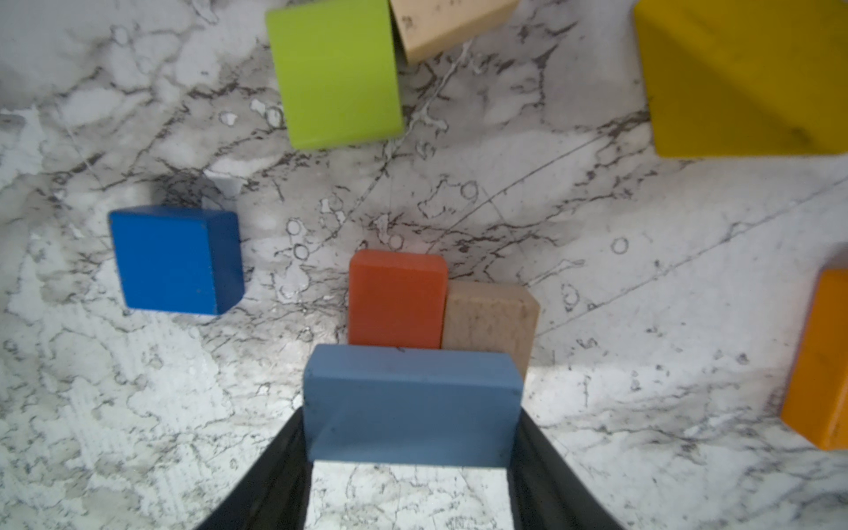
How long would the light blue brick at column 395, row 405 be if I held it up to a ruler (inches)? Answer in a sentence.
My estimate is 2.3 inches.
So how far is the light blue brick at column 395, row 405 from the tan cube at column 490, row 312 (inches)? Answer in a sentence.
I get 1.5 inches.
